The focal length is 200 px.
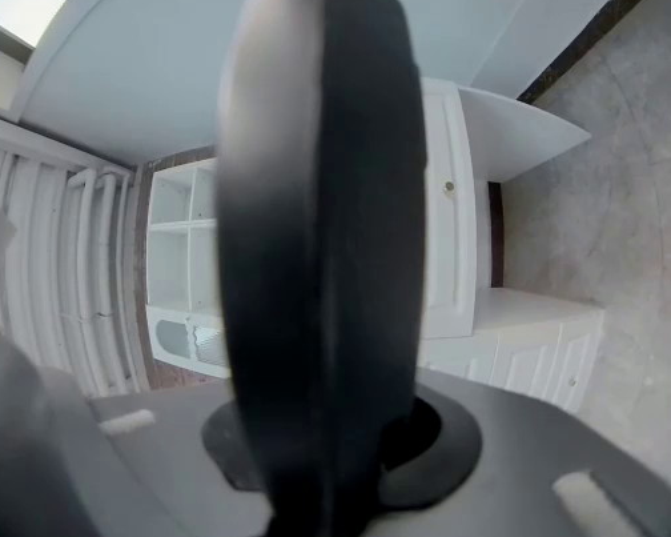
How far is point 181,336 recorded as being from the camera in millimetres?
805

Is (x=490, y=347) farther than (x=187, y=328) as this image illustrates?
No

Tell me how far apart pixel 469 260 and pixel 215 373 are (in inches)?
41.19

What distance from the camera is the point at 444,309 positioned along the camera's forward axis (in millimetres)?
361

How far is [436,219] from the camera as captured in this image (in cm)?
34.5

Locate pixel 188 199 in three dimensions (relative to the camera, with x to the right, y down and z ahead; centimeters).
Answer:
(-87.3, -39.9, 101.8)

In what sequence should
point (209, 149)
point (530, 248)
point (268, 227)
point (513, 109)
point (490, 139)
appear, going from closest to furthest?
point (268, 227), point (513, 109), point (490, 139), point (530, 248), point (209, 149)

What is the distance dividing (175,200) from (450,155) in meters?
1.284

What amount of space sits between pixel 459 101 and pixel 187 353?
133.9 centimetres

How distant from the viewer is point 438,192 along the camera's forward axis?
0.339 meters

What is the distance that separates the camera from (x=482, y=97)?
329 millimetres

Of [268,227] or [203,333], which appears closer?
[268,227]

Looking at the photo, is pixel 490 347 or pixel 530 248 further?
pixel 530 248

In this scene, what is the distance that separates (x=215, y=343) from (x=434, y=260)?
0.898 meters

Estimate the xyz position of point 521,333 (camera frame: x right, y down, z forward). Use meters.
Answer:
(0.417, 0.153, 0.344)

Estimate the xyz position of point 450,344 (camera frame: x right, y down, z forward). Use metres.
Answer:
(0.233, 0.157, 0.363)

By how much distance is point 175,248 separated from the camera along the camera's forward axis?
37.94 inches

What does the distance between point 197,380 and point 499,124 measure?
2.028 metres

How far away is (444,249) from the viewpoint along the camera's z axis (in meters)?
0.350

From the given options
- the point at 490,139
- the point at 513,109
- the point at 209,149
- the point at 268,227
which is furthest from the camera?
the point at 209,149

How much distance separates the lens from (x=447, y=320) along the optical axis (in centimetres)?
36.1

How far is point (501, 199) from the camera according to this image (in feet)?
2.847

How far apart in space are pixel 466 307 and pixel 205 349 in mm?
996
